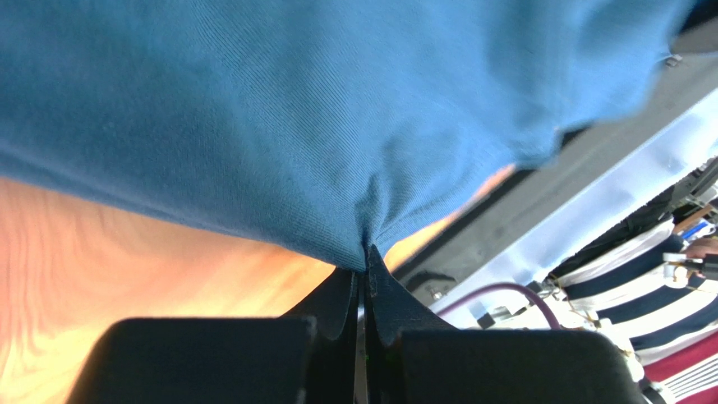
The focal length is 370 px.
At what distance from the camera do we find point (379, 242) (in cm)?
14.9

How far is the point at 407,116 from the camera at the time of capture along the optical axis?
130 millimetres

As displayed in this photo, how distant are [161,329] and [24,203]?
80mm

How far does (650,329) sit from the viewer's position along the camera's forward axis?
0.88 metres

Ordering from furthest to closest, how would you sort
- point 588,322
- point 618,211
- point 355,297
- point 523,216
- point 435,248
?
point 588,322, point 618,211, point 523,216, point 435,248, point 355,297

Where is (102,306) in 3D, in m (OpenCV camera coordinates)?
(-0.092, 0.035, 0.127)

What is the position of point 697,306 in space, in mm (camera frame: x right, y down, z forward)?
(791, 238, 856)

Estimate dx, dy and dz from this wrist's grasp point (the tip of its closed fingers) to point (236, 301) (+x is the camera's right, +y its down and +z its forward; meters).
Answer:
(-0.060, 0.027, 0.024)

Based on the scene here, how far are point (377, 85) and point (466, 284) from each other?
0.31 metres

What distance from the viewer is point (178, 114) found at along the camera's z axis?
0.09 m

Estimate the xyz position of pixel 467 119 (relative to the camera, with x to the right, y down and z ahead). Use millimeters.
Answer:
(41, -34, 145)

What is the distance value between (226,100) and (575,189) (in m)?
0.31

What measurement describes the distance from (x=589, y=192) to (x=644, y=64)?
0.22m

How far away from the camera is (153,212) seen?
0.335ft

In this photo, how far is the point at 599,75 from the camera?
157 millimetres

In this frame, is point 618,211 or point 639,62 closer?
point 639,62

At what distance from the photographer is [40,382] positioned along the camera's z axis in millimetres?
145

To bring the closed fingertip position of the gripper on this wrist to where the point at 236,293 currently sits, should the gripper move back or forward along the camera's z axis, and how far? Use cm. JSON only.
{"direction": "forward", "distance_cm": 1.9}

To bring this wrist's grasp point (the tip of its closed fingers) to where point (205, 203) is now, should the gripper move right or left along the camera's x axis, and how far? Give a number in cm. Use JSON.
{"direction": "left", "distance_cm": 4.5}

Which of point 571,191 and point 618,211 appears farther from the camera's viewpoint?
point 618,211

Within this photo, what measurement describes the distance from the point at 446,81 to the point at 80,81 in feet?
0.34

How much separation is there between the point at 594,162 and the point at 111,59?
31.3 cm

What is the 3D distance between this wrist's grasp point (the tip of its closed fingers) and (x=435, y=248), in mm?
130

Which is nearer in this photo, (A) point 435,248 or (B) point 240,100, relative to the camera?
(B) point 240,100

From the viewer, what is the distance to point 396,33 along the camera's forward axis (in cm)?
10.3

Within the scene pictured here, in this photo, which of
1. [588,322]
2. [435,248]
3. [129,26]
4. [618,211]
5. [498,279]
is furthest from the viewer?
[588,322]

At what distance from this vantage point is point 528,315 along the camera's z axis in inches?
34.40
